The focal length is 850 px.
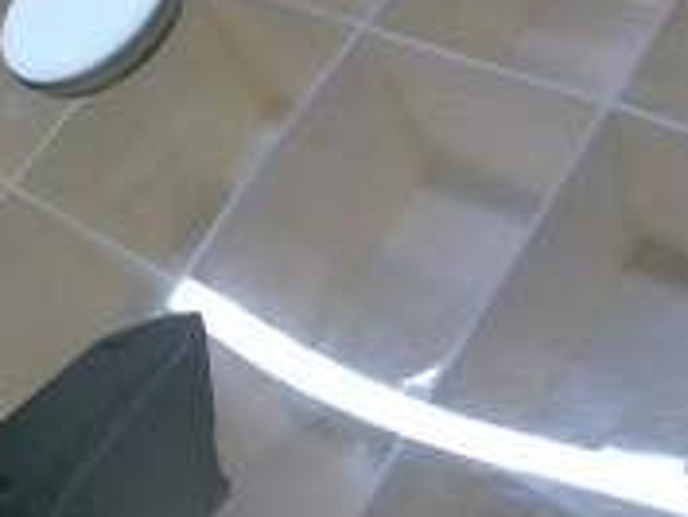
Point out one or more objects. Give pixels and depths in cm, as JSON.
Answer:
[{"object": "disc", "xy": [87, 5], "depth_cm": 15.7}, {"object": "lid", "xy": [534, 134], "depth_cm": 16.6}]

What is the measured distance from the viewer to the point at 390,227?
0.668ft

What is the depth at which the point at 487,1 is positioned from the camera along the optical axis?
7.86 inches

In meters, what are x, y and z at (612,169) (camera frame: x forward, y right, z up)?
(0.151, 0.049, 0.016)

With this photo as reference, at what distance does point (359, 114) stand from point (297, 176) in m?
0.02

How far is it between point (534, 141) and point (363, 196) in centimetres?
4.2

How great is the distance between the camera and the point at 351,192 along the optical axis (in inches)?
7.42

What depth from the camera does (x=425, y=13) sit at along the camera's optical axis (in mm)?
186

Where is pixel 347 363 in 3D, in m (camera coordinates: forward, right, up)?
(0.195, 0.001, -0.024)

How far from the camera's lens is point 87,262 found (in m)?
0.20

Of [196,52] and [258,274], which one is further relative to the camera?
[196,52]

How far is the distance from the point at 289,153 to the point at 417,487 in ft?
0.23

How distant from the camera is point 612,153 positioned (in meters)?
0.15

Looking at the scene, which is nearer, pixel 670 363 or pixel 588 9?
pixel 670 363

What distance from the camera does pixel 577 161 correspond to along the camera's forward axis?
14.2 cm

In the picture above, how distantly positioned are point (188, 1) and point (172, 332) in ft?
0.42

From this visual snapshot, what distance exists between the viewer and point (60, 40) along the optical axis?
155 mm

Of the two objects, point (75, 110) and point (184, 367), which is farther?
point (75, 110)
